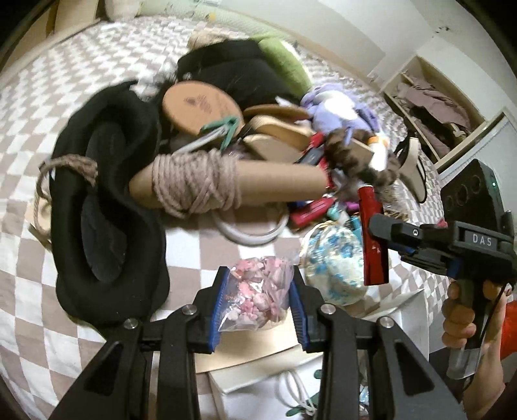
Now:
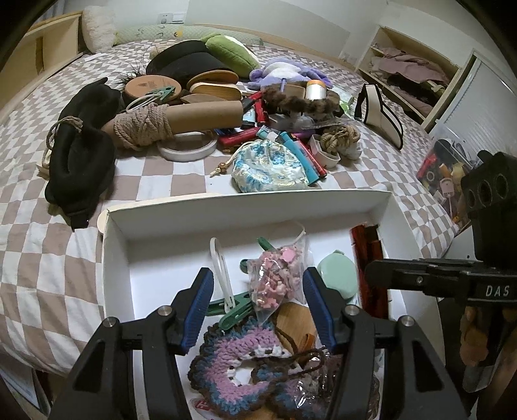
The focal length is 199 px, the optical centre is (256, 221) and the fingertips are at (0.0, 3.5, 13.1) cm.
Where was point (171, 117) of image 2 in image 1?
[246, 187]
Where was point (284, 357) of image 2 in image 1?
out of view
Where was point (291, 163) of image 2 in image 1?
[358, 259]
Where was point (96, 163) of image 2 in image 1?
[145, 272]
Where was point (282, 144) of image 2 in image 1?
[352, 232]
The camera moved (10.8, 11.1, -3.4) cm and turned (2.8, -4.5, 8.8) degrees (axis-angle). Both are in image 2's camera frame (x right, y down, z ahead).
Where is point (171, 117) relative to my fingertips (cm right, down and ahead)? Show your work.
Same point in image 1: (246, 187)
Lens distortion: too large to triangulate
Depth: about 21.2 cm
Right of the camera: about -10.9 cm
Down from the camera: about -13.3 cm
From the fingertips = (right, down, depth) - fingertips = (-10.9, -13.3, 21.2) - (0.0, 3.5, 13.1) = (-10.9, -16.8, 8.1) cm
If I closed now, would that point be between the fingertips? no
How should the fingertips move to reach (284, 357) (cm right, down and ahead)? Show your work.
Same point in image 1: out of view, so can't triangulate
Depth: about 11.8 cm
Right of the camera: about 2.0 cm
Down from the camera: about 9.9 cm
From the fingertips = (right, down, depth) - fingertips = (2.0, 9.9, 11.8) - (0.0, 3.5, 13.1) = (2.0, 6.4, -1.3) cm
If I closed now, would that point be between the fingertips? no
